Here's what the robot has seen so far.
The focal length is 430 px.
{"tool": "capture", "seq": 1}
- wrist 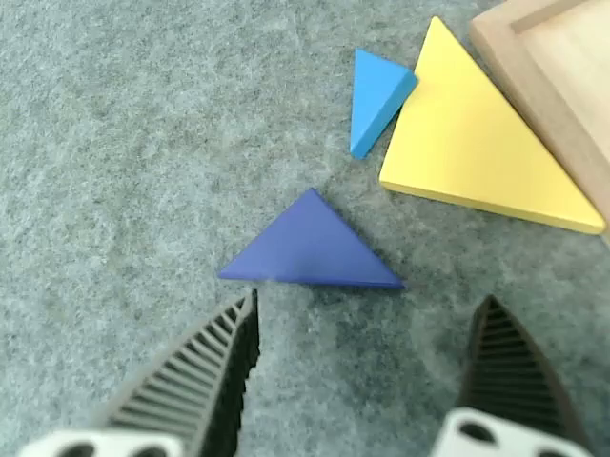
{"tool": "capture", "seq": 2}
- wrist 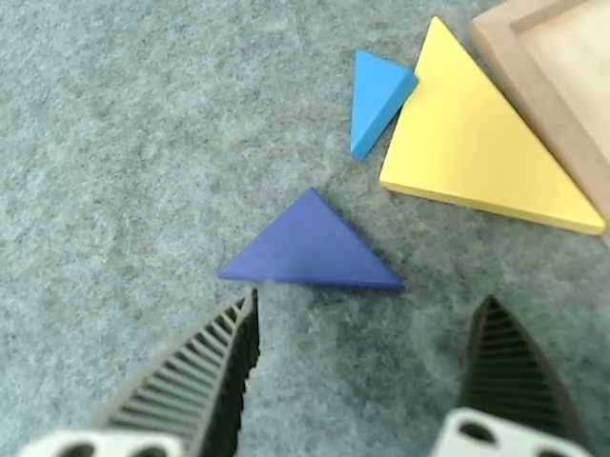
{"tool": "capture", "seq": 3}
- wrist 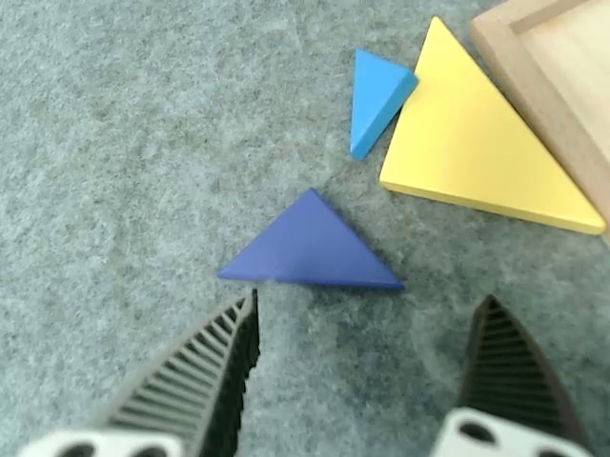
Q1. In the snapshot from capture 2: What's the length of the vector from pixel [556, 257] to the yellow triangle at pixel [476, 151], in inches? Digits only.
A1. 1.6

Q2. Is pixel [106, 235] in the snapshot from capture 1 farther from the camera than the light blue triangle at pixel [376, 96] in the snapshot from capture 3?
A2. yep

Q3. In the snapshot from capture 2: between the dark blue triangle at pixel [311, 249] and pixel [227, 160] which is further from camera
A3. pixel [227, 160]

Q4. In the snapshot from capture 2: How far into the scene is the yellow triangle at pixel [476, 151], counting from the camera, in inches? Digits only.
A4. 5.7

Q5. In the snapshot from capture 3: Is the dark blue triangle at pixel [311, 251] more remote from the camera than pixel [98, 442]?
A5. yep

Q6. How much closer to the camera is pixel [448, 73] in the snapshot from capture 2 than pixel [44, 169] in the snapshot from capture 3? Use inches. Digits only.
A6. 2.5

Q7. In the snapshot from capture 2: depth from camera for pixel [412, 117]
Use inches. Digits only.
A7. 6.0

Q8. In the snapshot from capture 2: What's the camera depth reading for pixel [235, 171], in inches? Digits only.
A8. 7.0

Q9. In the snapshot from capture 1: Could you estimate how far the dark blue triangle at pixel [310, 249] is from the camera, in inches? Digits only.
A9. 5.8

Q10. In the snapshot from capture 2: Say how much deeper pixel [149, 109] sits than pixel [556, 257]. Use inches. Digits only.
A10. 2.7

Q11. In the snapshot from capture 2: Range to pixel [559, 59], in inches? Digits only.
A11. 5.8

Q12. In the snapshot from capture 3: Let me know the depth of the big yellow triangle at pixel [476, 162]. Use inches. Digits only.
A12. 5.6

